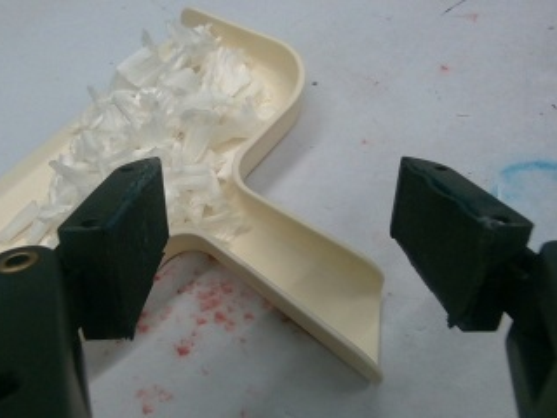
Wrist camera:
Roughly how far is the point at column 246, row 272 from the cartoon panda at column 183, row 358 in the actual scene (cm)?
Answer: no cartoon panda in view
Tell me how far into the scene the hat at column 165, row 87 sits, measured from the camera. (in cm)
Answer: hat not visible
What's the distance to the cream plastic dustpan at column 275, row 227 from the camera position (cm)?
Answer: 14.9 cm
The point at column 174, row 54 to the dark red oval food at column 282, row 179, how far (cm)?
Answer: not in this picture
